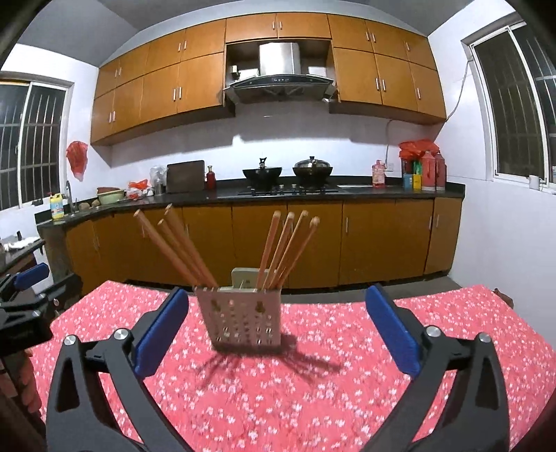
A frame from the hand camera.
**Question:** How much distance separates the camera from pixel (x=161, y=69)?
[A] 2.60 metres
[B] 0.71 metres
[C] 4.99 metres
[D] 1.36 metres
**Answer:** D

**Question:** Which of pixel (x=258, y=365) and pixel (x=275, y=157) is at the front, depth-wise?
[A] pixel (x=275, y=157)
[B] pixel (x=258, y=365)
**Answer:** B

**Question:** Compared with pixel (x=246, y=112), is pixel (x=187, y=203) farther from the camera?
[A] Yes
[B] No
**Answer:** B

